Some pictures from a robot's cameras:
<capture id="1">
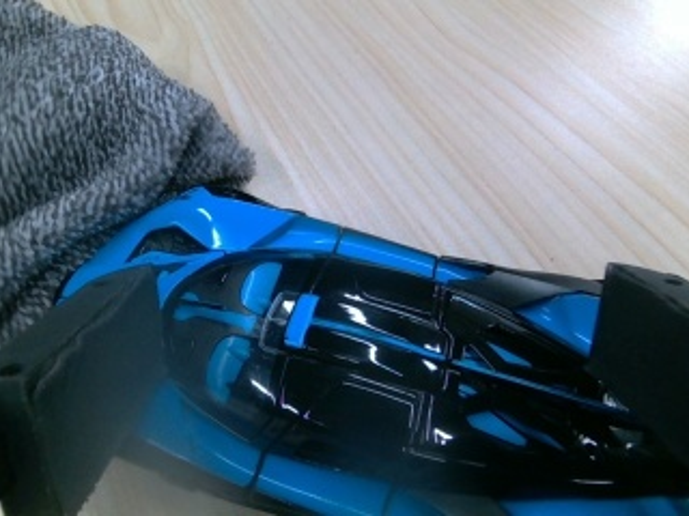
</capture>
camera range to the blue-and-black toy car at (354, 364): 3.6 in
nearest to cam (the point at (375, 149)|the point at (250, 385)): the point at (250, 385)
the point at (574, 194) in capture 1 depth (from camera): 6.2 in
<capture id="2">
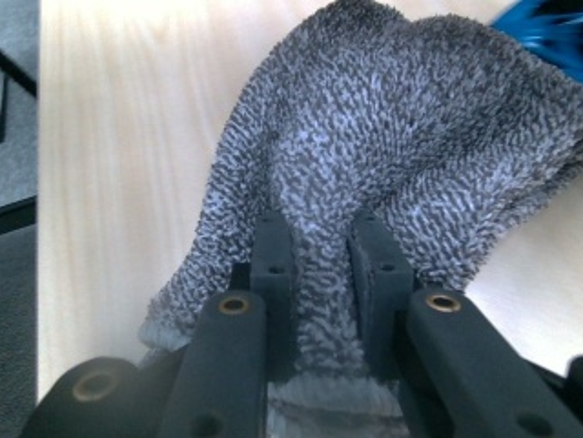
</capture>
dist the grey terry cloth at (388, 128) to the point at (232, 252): 1.8 in
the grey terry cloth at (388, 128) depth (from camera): 3.6 in
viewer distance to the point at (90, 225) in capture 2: 6.6 in
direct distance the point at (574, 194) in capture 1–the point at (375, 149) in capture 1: 2.7 in
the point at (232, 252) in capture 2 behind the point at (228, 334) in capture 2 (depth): 1.3 in
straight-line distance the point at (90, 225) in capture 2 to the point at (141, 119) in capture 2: 2.2 in
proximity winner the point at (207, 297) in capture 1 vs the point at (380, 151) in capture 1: the point at (207, 297) in capture 1
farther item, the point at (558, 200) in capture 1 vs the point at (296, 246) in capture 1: the point at (558, 200) in capture 1
